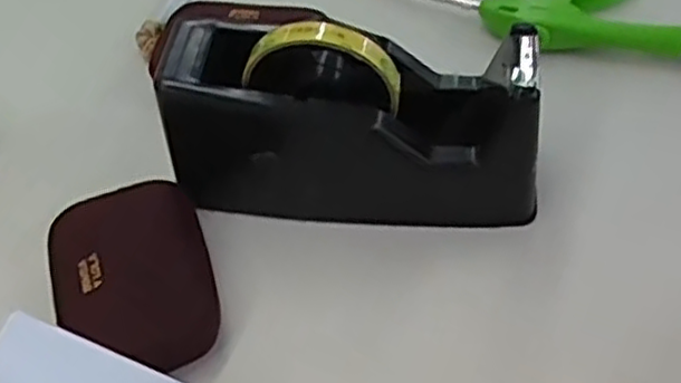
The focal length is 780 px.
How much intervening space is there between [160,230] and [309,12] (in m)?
0.184

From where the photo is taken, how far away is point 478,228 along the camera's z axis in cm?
43.5

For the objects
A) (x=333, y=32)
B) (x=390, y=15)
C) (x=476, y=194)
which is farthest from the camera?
(x=390, y=15)

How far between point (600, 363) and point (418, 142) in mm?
182

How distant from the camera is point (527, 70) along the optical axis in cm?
38.0

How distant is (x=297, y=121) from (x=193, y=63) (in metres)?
0.061

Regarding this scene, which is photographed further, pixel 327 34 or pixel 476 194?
pixel 476 194

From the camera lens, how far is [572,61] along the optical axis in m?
0.498

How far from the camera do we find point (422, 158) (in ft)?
1.320

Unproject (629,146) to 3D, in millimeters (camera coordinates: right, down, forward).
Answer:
(183, -28, 499)

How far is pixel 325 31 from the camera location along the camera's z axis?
1.249ft

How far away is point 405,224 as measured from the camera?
1.445ft

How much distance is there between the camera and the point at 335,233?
44.0 centimetres

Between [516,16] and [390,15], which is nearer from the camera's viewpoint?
[516,16]

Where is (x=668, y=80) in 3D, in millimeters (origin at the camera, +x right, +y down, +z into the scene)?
(206, -70, 495)

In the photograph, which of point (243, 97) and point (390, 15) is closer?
point (243, 97)

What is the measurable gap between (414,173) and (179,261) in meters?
0.131

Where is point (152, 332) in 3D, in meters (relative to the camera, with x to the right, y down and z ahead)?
(-0.092, 0.069, 0.380)

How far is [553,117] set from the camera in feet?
1.614

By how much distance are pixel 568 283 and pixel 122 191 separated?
0.899 ft

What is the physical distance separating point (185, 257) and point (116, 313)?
0.046 metres

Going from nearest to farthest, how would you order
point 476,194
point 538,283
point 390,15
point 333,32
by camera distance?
point 333,32, point 476,194, point 538,283, point 390,15

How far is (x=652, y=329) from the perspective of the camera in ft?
1.579
